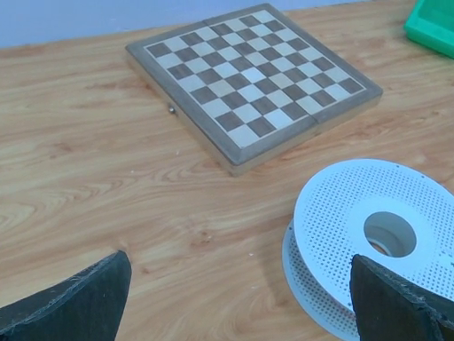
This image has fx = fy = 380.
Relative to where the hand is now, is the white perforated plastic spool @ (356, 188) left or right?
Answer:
Confirmed: right.
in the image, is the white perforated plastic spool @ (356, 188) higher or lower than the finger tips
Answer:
In the image, the white perforated plastic spool @ (356, 188) appears higher than the finger tips.
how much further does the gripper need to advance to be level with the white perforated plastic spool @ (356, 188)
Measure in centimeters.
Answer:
I'd say 20.2 cm.
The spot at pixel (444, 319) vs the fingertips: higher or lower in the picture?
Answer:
The spot at pixel (444, 319) is lower in the picture.
